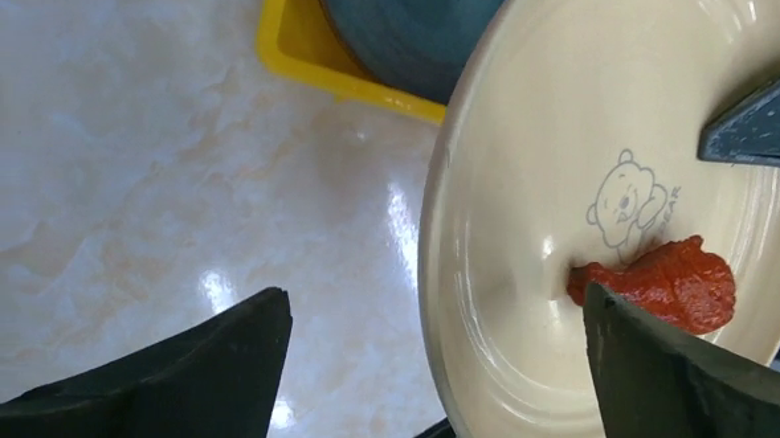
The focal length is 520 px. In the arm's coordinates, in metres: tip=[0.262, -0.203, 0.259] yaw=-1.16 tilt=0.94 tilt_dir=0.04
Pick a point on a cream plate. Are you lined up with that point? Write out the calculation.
Cream plate: pixel (652, 16)
Where the gripper would land if it went straight down: (433, 298)
Offset right in the image ≈ 0.072 m
Offset up in the image ≈ 0.088 m
Image right, in the arm's axes = (cos(yaw), sin(yaw)) = (cos(-1.16), sin(-1.16)) = (0.399, -0.917)
Image up, in the arm's axes = (-sin(yaw), cos(yaw)) = (0.917, 0.399)
Move = offset right × image right + offset up × image up = 0.072 × (0.399, -0.917) + 0.088 × (0.917, 0.399) = (0.109, -0.031) m
Target = tip + move = (0.262, -0.203) + (0.109, -0.031) = (0.371, -0.234) m
Distance to move = √(0.109² + (-0.031)²) = 0.113 m
Lined up (within 0.02 m)? 0.113 ≥ 0.02, so no
